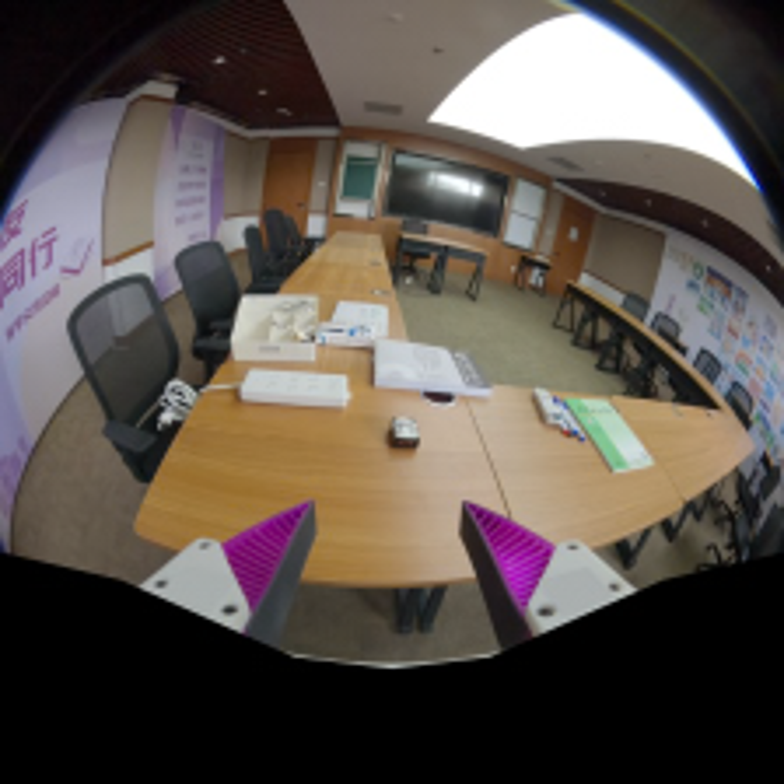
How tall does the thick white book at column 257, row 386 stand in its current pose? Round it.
3 cm.

